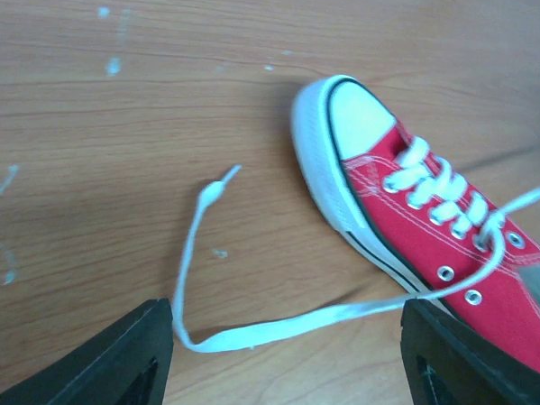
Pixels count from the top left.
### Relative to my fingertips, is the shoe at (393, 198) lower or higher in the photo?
Higher

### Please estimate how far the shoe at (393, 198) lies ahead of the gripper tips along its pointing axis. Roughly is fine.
About 103 millimetres

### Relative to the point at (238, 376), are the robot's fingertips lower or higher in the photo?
Higher

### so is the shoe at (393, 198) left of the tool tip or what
No

